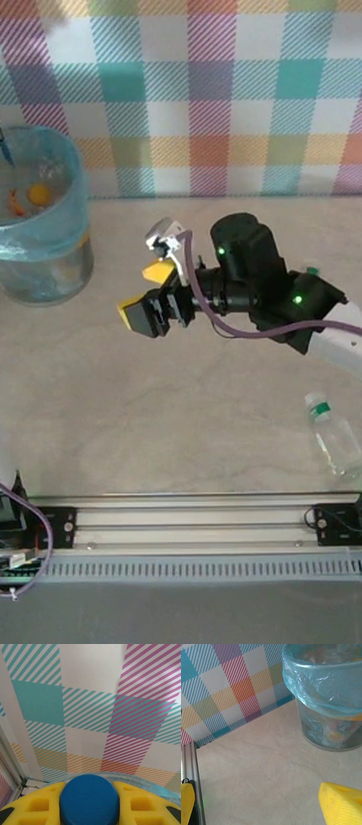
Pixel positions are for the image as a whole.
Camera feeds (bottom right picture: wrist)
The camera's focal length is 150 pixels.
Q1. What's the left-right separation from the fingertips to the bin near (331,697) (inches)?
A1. 6.0 in to the right

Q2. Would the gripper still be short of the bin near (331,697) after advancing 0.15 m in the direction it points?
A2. yes

